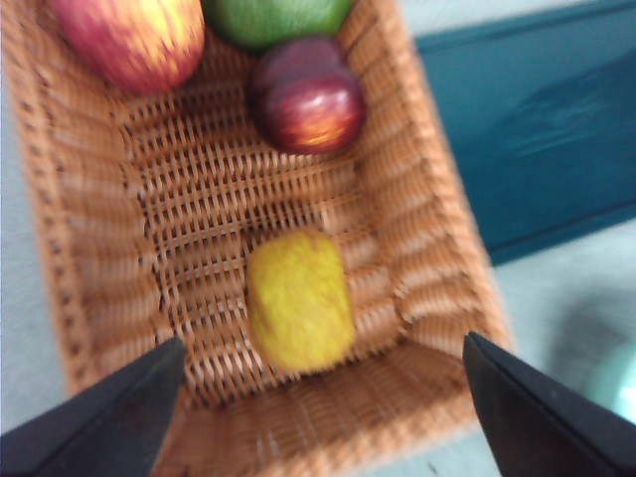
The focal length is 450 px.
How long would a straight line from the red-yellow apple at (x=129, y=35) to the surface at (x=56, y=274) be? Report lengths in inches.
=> About 4.5 inches.
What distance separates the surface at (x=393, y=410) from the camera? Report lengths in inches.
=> About 8.3 inches.
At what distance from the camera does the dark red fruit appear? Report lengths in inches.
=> About 8.9 inches.
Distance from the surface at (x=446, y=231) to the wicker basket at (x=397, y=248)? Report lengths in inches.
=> About 1.5 inches.
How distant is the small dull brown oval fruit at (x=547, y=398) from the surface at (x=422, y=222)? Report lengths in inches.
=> Not in this picture.
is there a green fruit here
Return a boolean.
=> True
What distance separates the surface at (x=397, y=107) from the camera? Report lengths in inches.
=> About 9.6 inches.
